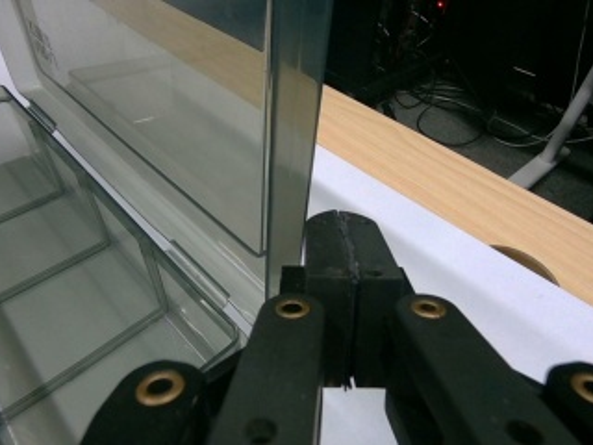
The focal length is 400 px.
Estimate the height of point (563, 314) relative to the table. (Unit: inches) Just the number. 0.0
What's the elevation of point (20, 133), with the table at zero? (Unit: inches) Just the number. 0.6
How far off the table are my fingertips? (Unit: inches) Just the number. 2.3
